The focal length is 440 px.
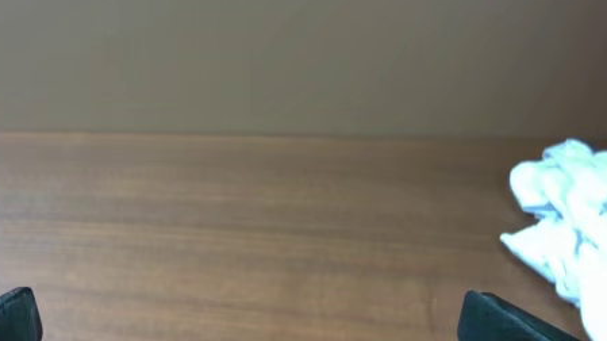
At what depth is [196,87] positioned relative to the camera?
598mm

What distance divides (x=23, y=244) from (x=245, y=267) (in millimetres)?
222

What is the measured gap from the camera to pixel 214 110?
0.61 meters

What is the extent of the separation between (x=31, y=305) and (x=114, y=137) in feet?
1.93

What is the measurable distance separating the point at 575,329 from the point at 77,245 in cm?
41.2

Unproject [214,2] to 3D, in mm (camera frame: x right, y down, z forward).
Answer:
(-113, -212, 535)

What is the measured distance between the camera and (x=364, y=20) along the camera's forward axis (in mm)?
541

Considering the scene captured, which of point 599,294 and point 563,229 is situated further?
point 563,229

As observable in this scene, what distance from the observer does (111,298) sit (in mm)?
346

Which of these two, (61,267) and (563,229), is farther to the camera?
(61,267)

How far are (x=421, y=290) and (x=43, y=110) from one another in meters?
0.59

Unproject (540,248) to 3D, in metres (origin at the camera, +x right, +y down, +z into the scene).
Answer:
(0.166, 0.055, 0.330)

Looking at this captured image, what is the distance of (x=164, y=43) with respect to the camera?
0.57m

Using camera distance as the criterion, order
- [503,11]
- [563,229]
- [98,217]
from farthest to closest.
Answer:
[503,11], [98,217], [563,229]

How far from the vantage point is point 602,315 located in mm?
265

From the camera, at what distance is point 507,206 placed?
1.533 ft

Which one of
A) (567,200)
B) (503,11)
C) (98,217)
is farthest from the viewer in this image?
(503,11)

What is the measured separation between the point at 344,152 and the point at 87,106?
1.259ft

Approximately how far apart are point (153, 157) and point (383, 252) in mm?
329

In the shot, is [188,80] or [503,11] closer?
[503,11]

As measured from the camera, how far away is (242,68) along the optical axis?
580 mm

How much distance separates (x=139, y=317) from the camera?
1.082 feet

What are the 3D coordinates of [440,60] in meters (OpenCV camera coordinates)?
(0.170, -0.139, 0.563)
